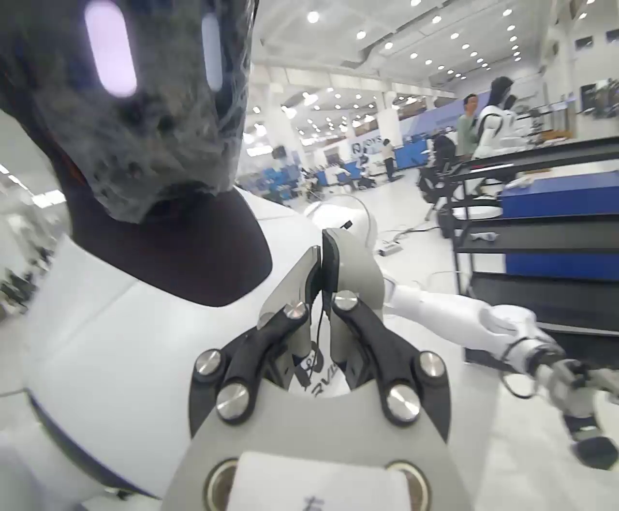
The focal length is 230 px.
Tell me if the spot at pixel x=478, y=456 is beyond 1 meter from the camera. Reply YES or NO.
NO

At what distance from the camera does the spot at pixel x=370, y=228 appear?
0.4 meters

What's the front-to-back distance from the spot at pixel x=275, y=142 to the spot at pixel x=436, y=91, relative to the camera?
0.8 meters

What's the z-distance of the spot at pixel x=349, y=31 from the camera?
4.2 meters

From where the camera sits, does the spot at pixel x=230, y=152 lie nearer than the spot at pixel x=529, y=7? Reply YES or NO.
YES

